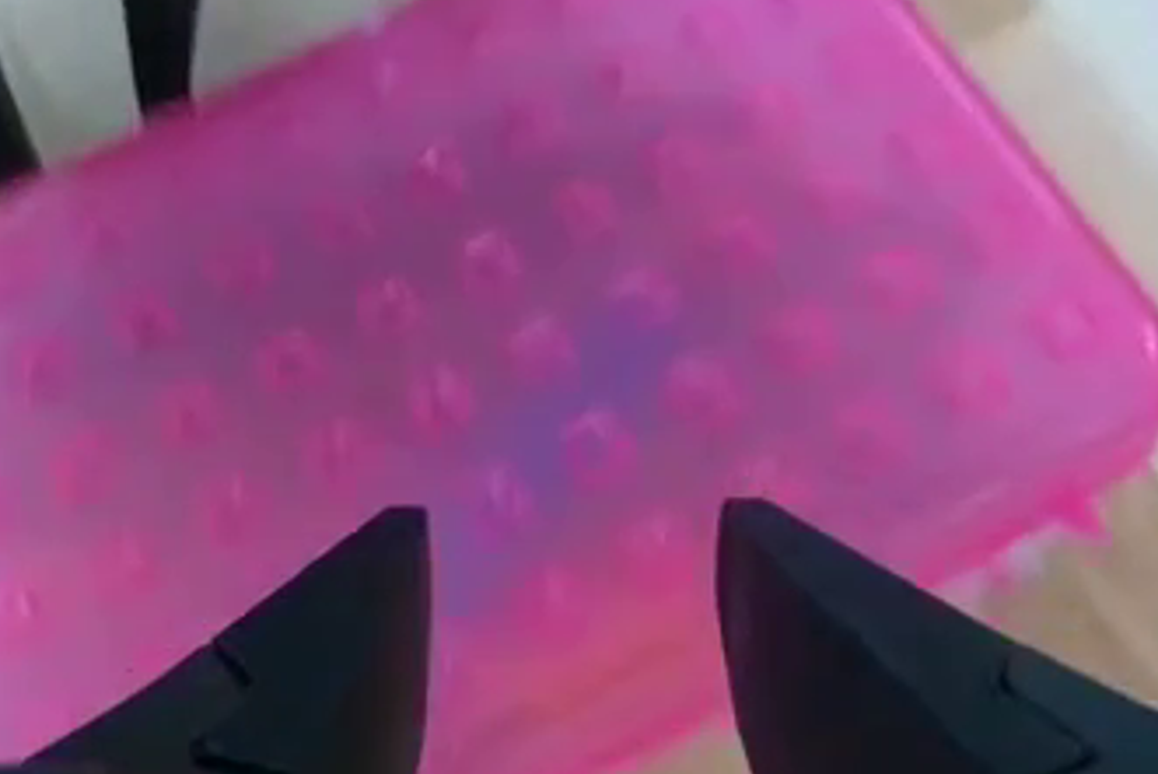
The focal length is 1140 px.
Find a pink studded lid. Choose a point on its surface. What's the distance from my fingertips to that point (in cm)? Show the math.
Where the fingertips would meet: at (582, 562), depth ~ 11.0 cm
Pink studded lid: at (620, 250), depth ~ 17.3 cm
Ahead = object depth - fingertip depth = 17.3 - 11.0 = 6.3 cm
Right of the fingertips ~ 1.2 cm
Down from the fingertips ~ -3.6 cm
Distance = sqrt(ahead**2 + right**2 + down**2) = sqrt(6.3**2 + 1.2**2 + (-3.6)**2) = 7.4 cm
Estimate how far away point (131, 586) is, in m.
0.161
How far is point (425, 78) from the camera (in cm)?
18.7
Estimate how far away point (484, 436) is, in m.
0.165
